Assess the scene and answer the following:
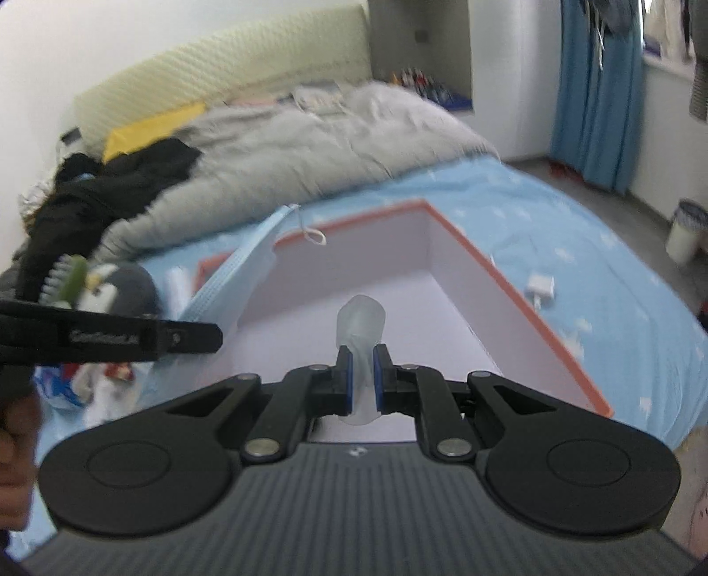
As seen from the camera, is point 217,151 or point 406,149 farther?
point 217,151

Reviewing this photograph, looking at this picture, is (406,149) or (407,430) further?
(406,149)

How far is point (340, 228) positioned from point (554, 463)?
14.91 inches

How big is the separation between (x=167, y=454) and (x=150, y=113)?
2031mm

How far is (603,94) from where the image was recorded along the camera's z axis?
128.1 centimetres

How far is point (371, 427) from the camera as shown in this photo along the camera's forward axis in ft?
1.002

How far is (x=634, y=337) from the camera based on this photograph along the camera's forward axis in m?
0.325

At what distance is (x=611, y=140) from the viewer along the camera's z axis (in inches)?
55.79

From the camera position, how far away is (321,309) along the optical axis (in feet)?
1.475

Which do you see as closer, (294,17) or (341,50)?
(294,17)

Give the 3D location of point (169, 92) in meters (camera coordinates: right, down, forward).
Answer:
(-1.066, -1.017, 1.399)

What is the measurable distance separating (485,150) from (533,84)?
1307 millimetres

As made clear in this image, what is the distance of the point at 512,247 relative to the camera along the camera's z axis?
49.6 centimetres

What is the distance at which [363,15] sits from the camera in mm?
1453

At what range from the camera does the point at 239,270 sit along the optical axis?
0.210m

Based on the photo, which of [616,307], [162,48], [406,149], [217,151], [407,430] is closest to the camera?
[407,430]

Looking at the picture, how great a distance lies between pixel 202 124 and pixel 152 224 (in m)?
0.526

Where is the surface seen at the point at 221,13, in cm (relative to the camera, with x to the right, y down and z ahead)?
(-77.5, -145.5, 127.2)

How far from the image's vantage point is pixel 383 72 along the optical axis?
169.7 centimetres

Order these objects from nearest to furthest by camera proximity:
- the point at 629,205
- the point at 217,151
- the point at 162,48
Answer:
the point at 217,151
the point at 162,48
the point at 629,205

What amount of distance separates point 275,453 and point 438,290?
1.337 feet

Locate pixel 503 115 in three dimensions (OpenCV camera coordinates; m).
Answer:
(0.853, -0.941, 1.648)

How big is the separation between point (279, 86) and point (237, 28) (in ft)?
1.459
